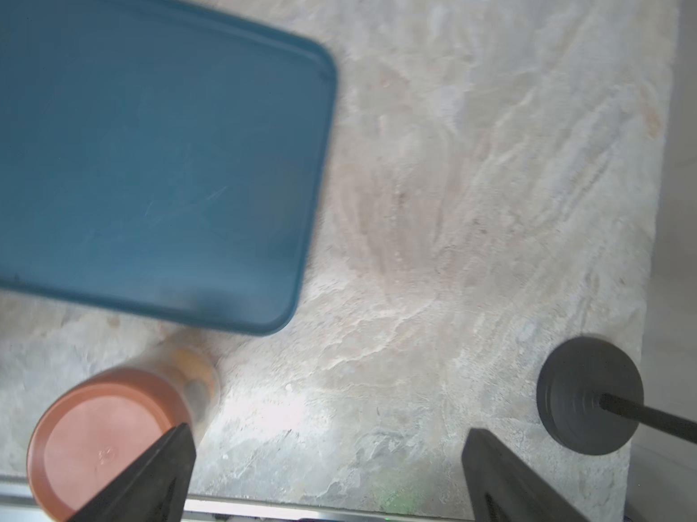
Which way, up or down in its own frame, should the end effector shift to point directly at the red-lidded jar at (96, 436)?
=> Down
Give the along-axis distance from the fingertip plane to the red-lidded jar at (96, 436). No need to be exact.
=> 5 centimeters
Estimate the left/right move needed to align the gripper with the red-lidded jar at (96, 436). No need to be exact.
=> Left 13 centimeters
